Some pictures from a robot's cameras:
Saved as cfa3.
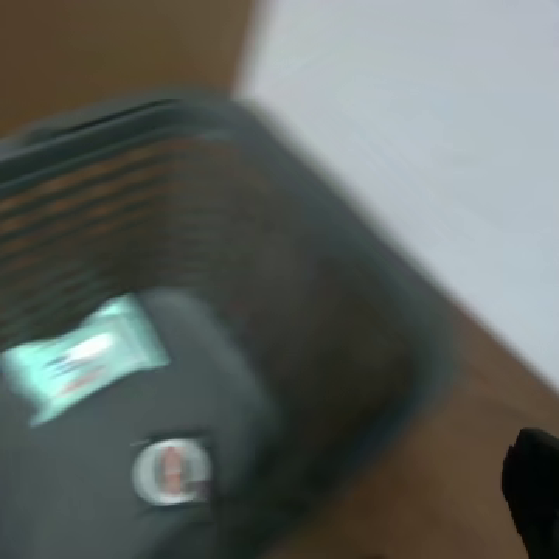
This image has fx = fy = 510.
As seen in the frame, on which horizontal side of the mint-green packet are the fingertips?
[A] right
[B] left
A
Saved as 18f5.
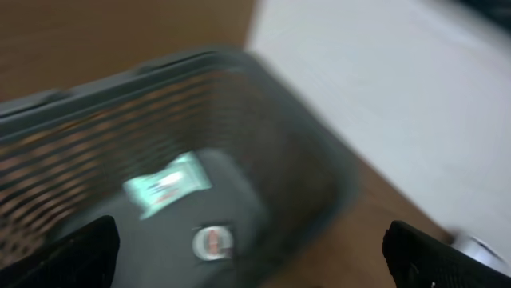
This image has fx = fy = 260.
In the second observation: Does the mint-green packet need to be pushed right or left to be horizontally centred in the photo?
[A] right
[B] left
A
